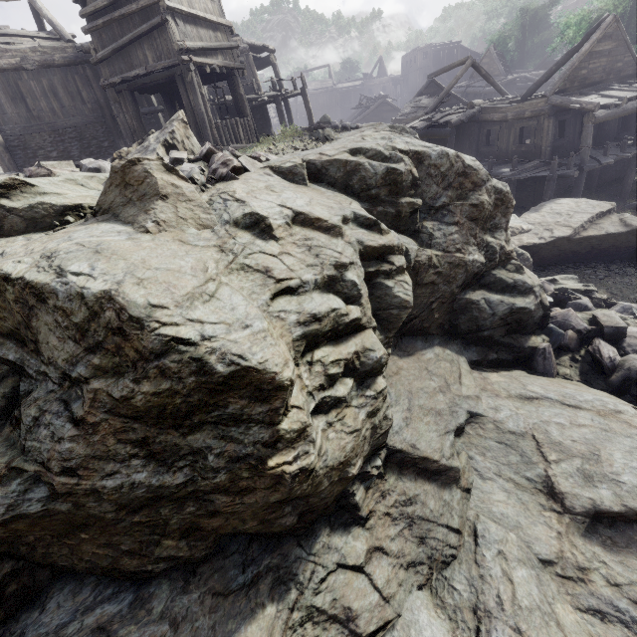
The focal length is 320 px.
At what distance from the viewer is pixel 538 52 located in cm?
4653

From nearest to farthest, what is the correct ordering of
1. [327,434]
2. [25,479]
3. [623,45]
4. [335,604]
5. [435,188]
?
[25,479], [327,434], [335,604], [435,188], [623,45]

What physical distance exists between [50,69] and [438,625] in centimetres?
2422

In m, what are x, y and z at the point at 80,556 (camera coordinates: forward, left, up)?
(3.43, 2.57, -2.57)

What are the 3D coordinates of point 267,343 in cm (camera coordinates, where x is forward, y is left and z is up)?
(295, 47, -24)

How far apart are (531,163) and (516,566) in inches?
803

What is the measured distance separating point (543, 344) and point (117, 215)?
973cm

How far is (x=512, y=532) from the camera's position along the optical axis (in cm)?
491

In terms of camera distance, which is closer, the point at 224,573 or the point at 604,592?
the point at 224,573

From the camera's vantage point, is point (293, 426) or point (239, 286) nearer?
point (293, 426)

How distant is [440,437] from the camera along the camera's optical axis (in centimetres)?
566

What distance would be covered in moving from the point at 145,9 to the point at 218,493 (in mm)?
13933

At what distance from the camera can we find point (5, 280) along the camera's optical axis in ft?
8.84

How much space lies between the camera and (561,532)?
487 cm

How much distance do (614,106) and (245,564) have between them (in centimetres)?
2440

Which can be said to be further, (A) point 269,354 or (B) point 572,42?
(B) point 572,42

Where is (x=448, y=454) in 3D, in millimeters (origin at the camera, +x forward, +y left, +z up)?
(5512, -2248, -2351)

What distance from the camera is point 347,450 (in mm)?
3900

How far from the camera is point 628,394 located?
7359 mm

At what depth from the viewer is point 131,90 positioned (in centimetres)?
1203

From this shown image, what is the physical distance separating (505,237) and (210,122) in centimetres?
1061

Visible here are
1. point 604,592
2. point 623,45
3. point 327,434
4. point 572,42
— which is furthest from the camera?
point 572,42

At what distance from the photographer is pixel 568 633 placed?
161 inches
